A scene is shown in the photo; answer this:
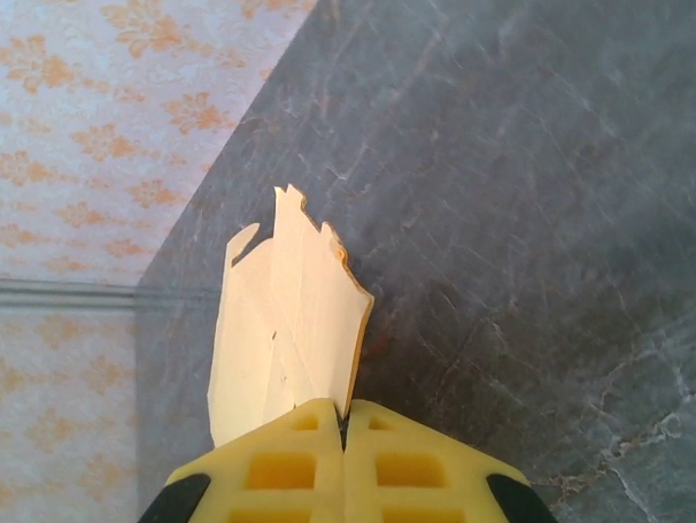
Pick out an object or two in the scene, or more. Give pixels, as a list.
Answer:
- paper box (285, 328)

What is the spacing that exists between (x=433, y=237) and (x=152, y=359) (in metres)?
0.485

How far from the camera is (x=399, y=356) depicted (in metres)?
0.226

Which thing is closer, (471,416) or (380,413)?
(380,413)

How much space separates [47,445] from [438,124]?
666 millimetres

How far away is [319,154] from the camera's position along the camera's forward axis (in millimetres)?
302

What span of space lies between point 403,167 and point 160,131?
29.1 cm

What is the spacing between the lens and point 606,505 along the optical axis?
0.146 m

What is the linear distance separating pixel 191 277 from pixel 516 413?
39.2cm

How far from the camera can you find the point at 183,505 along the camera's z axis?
56 mm

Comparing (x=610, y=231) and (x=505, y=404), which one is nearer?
(x=610, y=231)

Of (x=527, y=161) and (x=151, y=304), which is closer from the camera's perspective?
(x=527, y=161)

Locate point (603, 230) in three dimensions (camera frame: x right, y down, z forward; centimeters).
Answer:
(8.8, -1.1, 15.4)

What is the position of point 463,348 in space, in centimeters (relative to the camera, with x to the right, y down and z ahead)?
(5.0, 3.8, 19.6)

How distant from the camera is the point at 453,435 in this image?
19.6 centimetres

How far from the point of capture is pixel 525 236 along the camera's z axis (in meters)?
0.177

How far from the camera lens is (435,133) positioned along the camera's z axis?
0.219 meters

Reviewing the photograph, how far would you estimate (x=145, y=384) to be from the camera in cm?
58.9
